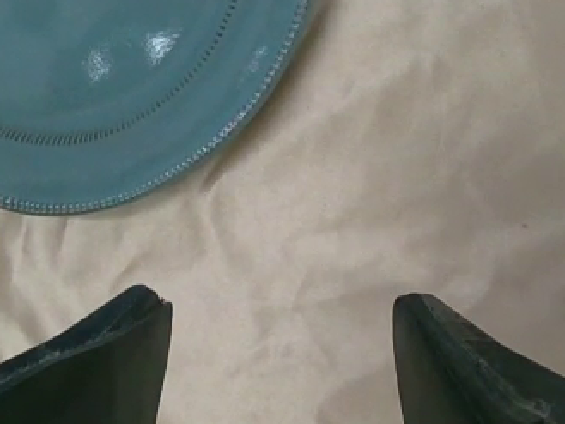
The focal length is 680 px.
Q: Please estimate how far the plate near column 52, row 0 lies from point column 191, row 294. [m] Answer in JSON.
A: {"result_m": 0.129}
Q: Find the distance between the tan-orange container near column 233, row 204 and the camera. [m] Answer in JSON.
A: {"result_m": null}
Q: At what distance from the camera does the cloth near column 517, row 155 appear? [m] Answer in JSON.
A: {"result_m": 0.239}
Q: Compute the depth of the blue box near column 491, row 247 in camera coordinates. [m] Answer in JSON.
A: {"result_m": null}
